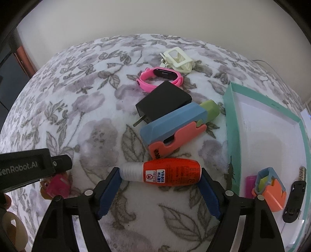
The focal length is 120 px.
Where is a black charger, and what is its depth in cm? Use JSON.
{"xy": [165, 101], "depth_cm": 12.3}
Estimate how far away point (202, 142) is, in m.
0.132
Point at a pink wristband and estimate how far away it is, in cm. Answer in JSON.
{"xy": [155, 77], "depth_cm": 18.0}
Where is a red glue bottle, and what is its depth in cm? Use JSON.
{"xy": [170, 172], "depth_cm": 9.9}
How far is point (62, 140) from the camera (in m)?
0.137
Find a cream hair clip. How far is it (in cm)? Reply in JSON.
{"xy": [178, 58], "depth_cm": 17.8}
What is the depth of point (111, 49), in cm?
24.8
